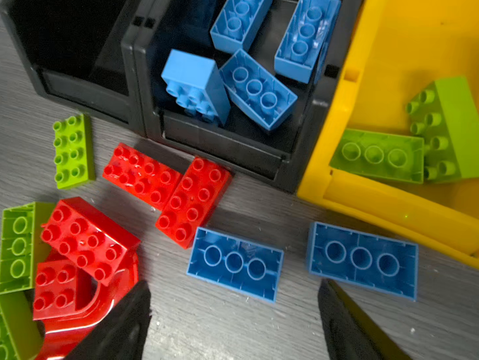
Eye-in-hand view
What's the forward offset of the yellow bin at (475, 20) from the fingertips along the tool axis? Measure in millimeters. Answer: 136
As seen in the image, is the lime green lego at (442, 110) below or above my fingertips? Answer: above
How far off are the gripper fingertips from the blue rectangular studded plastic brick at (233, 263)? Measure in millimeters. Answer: 67
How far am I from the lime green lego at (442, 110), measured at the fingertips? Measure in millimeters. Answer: 168
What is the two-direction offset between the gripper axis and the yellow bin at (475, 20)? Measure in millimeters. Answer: 187 to the right, 103 up
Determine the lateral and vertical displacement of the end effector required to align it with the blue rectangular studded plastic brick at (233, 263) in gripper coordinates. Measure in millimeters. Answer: 2 to the left, 44 down
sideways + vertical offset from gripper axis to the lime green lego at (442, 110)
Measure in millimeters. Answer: 137 to the right, 51 up
